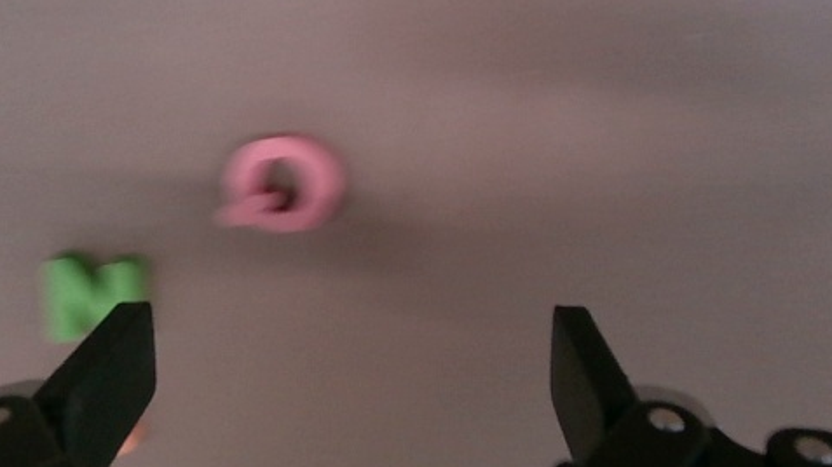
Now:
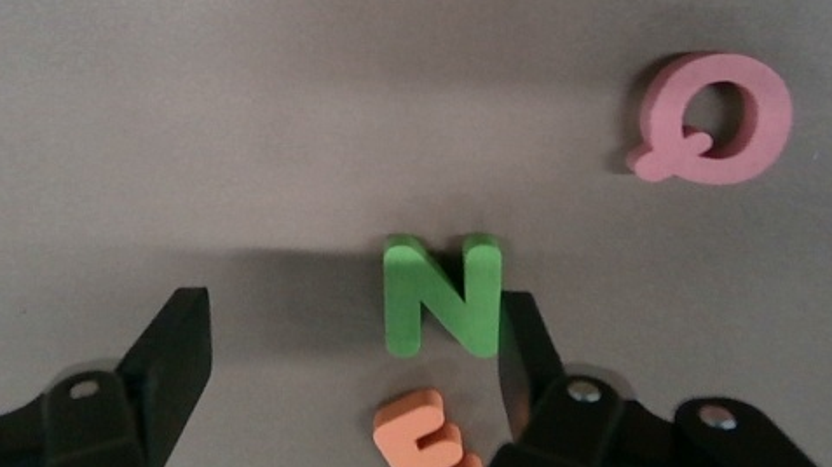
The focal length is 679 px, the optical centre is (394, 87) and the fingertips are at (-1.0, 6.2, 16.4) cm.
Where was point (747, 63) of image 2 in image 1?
[301, 143]
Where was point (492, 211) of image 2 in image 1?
[124, 234]
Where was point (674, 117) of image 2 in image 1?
[241, 183]
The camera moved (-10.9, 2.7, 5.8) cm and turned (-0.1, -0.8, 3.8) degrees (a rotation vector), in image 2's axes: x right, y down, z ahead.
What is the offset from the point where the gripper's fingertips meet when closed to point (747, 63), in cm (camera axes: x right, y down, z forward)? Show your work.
Same point in image 1: (301, 143)
Lens distortion: small
Without the rotation = (301, 143) rotated by (0.1, 0.8, -3.8) degrees = (315, 147)
Parallax in x = 315 − 747 = -432 px
Pixels from centre = 315 − 394 = -79 px
Depth = (focal length × move right − pixels from centre × move ahead) / parallax = (679 × (-10.9) − (-79) × 5.8) / (-432) = (-7401.1 − (-458.2)) / (-432) = -6942.9 / (-432) = 16.1 cm
Right of the camera = (x − centre x) × depth / focal length = (747 − 394) × 16.1 / 679 = 8.4 cm
Down from the camera = (y − centre y) × depth / focal length = (63 − 87) × 16.1 / 679 = -0.6 cm
Offset = (right, down, depth) − fingertips = (8.4, -0.6, 16.1) − (-1.0, 6.2, 16.4) = (9.4, -6.8, -0.3) cm
Would closing now pinch that exact spot? no
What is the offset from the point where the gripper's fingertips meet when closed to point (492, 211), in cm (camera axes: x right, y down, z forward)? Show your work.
Same point in image 1: (124, 234)
Lens distortion: small
Without the rotation = (124, 234) rotated by (0.1, 0.8, -3.8) degrees = (145, 249)
Parallax in x = 145 − 492 = -347 px
Pixels from centre = 145 − 394 = -249 px
Depth = (focal length × move right − pixels from centre × move ahead) / parallax = (679 × (-10.9) − (-249) × 5.8) / (-347) = (-7401.1 − (-1444.2)) / (-347) = -5956.9 / (-347) = 17.2 cm
Right of the camera = (x − centre x) × depth / focal length = (492 − 394) × 17.2 / 679 = 2.5 cm
Down from the camera = (y − centre y) × depth / focal length = (211 − 87) × 17.2 / 679 = 3.1 cm
Offset = (right, down, depth) − fingertips = (2.5, 3.1, 17.2) − (-1.0, 6.2, 16.4) = (3.5, -3.1, 0.8) cm
Would closing now pinch that exact spot? no
